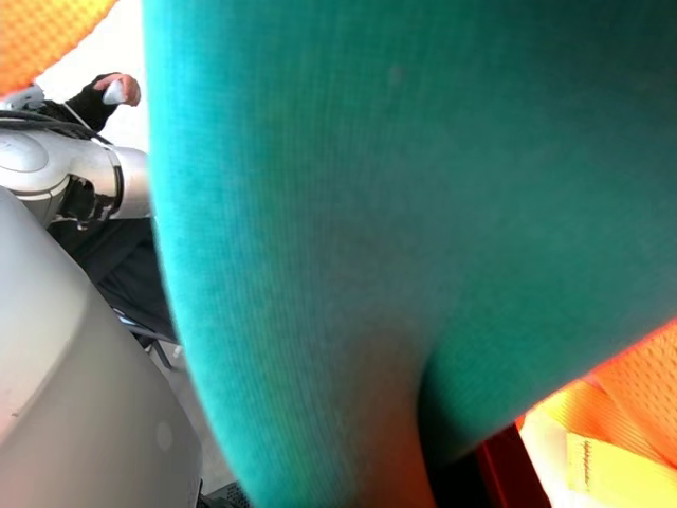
- From this vantage point, how far off is the spot at (241, 116)?
[A] 0.085 m [B] 0.046 m
- [B]
- From this vantage point, how far off is the spot at (311, 442)?
[A] 0.108 m [B] 0.054 m [C] 0.027 m [D] 0.013 m
- [B]
- From this vantage point, how far off is the spot at (547, 392)?
[A] 0.044 m [B] 0.124 m [C] 0.062 m [D] 0.088 m
- [C]
- From this vantage point, how far off is the spot at (541, 491)?
[A] 0.027 m [B] 0.018 m [C] 0.065 m [D] 0.042 m
- [C]
- From this vantage point, how far off is the spot at (442, 395)?
[A] 0.031 m [B] 0.015 m [C] 0.061 m
- [C]
- From this vantage point, how far off is the spot at (298, 392)?
[A] 0.082 m [B] 0.127 m [C] 0.053 m
- [C]
